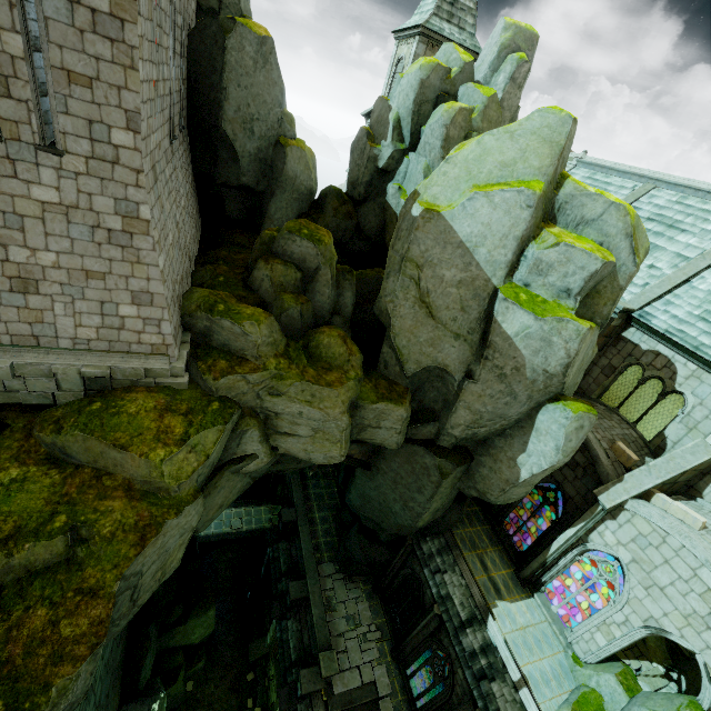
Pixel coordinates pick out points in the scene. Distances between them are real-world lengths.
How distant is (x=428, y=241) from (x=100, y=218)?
29.5 ft

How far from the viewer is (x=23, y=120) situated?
6.95 meters

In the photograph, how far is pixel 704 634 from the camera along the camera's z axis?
1087 centimetres

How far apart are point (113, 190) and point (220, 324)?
14.1 ft

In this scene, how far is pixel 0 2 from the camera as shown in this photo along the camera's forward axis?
6.03 meters

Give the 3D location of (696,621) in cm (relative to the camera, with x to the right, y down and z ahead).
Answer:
(1061, 829, 1108)

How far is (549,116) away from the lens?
10641mm

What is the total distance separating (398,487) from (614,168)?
23.3 metres

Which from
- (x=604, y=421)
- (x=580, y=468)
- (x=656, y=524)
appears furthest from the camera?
(x=604, y=421)

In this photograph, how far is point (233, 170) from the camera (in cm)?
1684

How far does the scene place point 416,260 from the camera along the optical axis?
12.0m

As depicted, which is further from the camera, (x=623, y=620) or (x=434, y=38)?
(x=434, y=38)

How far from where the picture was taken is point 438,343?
12250 millimetres

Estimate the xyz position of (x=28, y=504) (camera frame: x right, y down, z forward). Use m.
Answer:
(-6.67, 3.04, 7.24)

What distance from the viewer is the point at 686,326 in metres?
14.9

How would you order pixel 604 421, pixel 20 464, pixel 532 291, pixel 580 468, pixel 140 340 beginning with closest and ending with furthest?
pixel 20 464 < pixel 140 340 < pixel 532 291 < pixel 580 468 < pixel 604 421

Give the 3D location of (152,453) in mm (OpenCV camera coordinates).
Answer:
(-4821, 2338, 8453)

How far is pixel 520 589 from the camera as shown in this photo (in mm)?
16219

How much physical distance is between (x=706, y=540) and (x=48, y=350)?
1987 cm

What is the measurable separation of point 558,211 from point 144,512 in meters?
14.1

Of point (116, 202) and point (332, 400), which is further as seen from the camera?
point (332, 400)

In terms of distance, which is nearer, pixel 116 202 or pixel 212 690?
pixel 116 202

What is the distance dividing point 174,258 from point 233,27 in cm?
983
